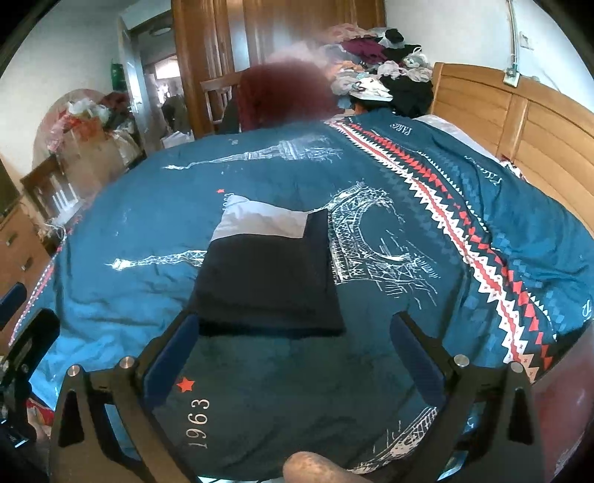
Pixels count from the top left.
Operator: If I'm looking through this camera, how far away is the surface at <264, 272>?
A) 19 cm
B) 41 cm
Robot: B) 41 cm
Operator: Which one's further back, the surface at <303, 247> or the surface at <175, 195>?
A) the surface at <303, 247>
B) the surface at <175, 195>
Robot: B) the surface at <175, 195>
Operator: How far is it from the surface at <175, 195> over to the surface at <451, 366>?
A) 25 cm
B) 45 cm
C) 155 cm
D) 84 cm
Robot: D) 84 cm
